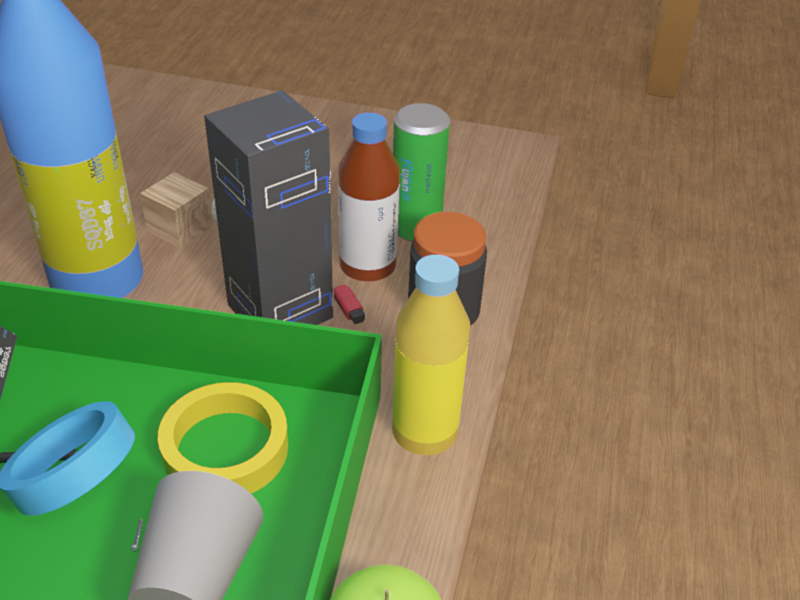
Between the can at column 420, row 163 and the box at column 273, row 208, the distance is 19.5 centimetres.
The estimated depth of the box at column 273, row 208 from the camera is 74.1 centimetres.
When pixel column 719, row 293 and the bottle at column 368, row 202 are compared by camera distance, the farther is pixel column 719, row 293.
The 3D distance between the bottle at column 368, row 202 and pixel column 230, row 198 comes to 13.7 centimetres.
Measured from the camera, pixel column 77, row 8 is 269.4 centimetres away.
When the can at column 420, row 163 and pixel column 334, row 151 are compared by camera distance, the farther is pixel column 334, row 151.
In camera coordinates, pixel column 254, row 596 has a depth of 64.9 centimetres.
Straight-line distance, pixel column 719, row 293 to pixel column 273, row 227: 132.3 centimetres.
